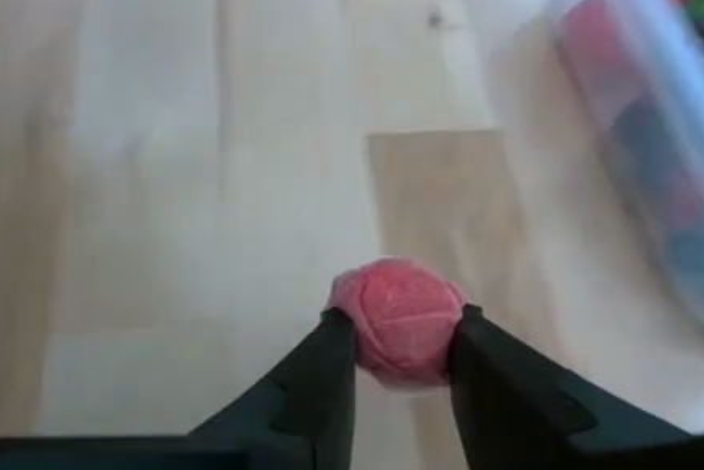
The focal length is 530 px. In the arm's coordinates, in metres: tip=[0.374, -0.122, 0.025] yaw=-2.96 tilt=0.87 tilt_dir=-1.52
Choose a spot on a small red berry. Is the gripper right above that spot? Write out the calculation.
Small red berry: pixel (391, 309)
Where the gripper would land: (399, 332)
Error right in the image ≈ -0.004 m
Error up in the image ≈ 0.001 m
Image right, in the arm's axes = (cos(yaw), sin(yaw)) = (cos(-2.96), sin(-2.96)) = (-0.984, -0.181)
Image up, in the arm's axes = (-sin(yaw), cos(yaw)) = (0.181, -0.984)
Move = error right * image right + error up * image up = -0.004 * (-0.984, -0.181) + 0.001 * (0.181, -0.984) = (0.004, 0.000) m
New position = tip + move = (0.374, -0.122) + (0.004, 0.000) = (0.378, -0.122) m
Length of the move = sqrt(0.004^2 + 0.000^2) = 0.004 m
Lined up (within 0.02 m)? 0.004 < 0.02, so yes
